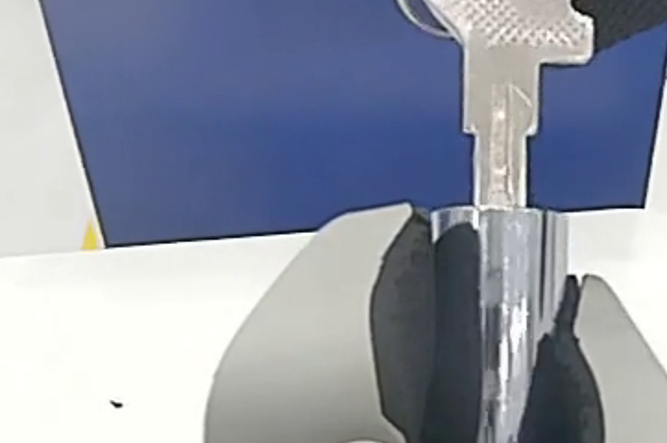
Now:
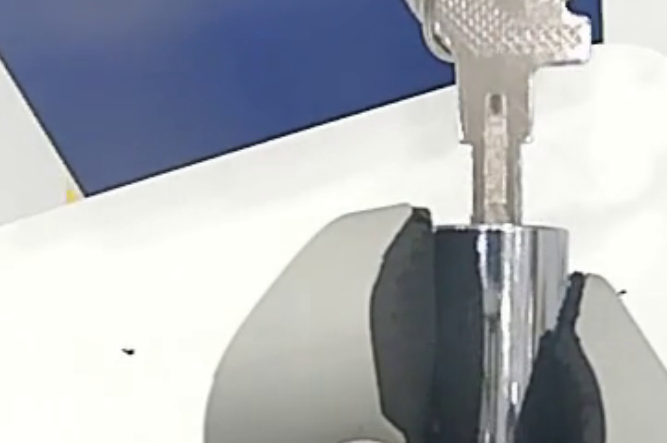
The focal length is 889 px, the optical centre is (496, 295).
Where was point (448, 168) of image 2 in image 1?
hidden
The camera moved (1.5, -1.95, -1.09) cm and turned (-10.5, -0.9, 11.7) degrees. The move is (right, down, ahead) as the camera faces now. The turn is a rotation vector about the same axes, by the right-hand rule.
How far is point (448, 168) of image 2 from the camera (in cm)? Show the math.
Same point in image 1: hidden, so can't triangulate
Depth by eye ≈ 52.9 cm
